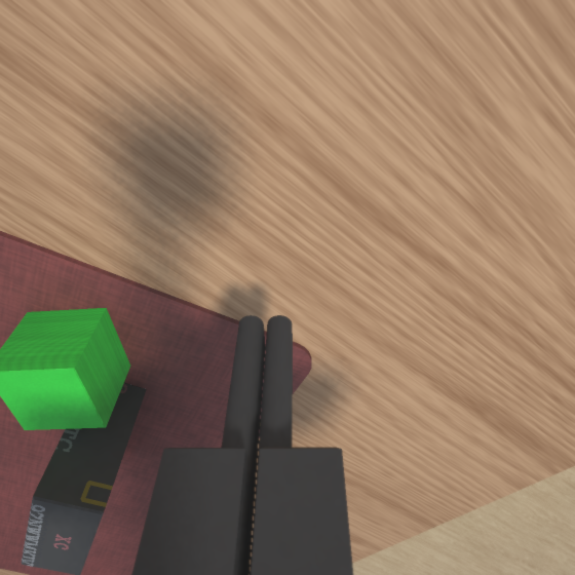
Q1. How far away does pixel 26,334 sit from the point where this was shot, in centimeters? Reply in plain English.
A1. The camera is 18.9 cm from pixel 26,334.

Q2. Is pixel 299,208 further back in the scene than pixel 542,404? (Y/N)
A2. N

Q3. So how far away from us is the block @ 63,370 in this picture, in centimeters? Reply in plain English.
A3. The depth is 17.1 cm.

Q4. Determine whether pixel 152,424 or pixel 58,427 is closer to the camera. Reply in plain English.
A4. Pixel 58,427 sits closer.

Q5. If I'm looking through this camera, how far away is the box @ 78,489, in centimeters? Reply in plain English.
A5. 18.3 cm, roughly.

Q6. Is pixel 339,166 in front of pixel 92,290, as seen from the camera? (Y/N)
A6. Y

